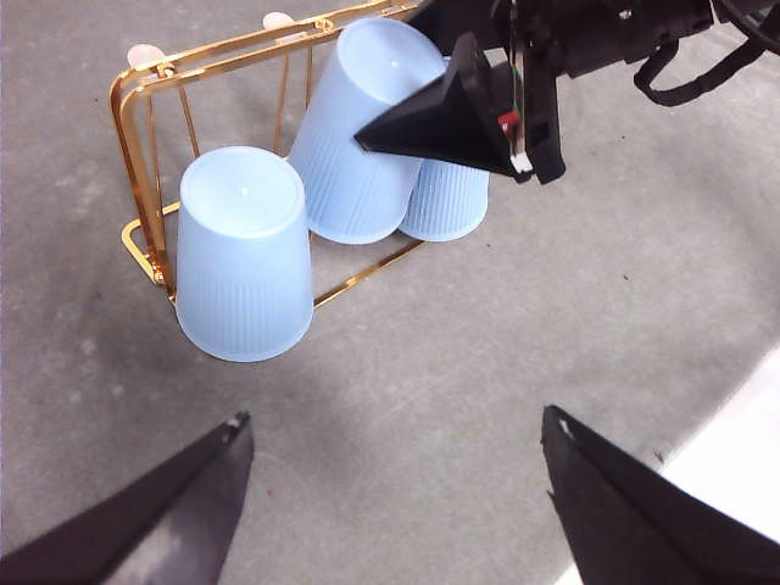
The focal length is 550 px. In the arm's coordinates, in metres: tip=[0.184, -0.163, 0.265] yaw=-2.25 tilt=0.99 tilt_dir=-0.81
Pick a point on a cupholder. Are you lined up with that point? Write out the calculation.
Cupholder: pixel (135, 135)
Going straight down, the gripper lands: below the image
Error right in the image: about -0.115 m
Error up in the image: about 0.171 m
Image right, in the arm's axes = (cos(yaw), sin(yaw)) = (cos(-2.25), sin(-2.25)) = (-0.628, -0.778)
Image up, in the arm's axes = (-sin(yaw), cos(yaw)) = (0.778, -0.628)
Move = error right * image right + error up * image up = -0.115 * (-0.628, -0.778) + 0.171 * (0.778, -0.628) = (0.205, -0.018) m
Target = tip + move = (0.184, -0.163) + (0.205, -0.018) = (0.389, -0.181) m
Length of the move = sqrt(0.205^2 + (-0.018)^2) = 0.206 m
Lined up (within 0.02 m)? 0.206 >= 0.02, so no
